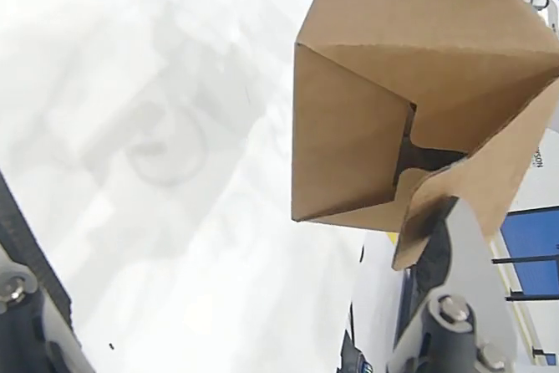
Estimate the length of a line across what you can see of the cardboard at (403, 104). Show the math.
Real size ≈ 8.1 cm
Opposite edges: (295, 58), (530, 159)
Size in the image = √((530 − 295)² + (159 − 58)²) = 256 px
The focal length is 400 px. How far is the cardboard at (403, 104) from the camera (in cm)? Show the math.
Distance from the camera = focal length × real size / size in the image = 400 × 8.1 / 256 = 12.7 cm
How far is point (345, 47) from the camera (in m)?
0.12
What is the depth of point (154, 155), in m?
0.30
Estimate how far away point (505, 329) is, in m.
0.09
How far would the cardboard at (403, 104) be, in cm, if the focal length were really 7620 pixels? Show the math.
Distance from the camera = focal length × real size / size in the image = 7620 × 8.1 / 256 = 241.1 cm
